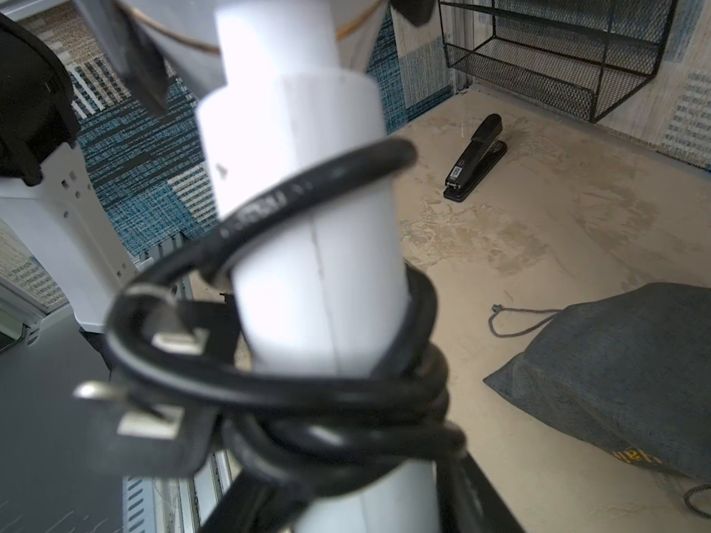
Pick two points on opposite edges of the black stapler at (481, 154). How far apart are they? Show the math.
Real size ≈ 15.4 cm
Opposite edges: (451, 200), (502, 124)
Size in pixels = √((502 - 451)² + (200 - 124)²) = 92 px
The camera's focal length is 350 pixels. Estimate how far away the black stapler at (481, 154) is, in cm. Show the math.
Depth = focal length × real size / size in pixels = 350 × 15.4 / 92 = 58.6 cm
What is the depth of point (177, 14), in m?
0.063
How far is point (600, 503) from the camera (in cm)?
30.5
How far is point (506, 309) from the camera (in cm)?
44.0
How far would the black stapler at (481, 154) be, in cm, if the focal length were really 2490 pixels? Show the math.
Depth = focal length × real size / size in pixels = 2490 × 15.4 / 92 = 416.8 cm
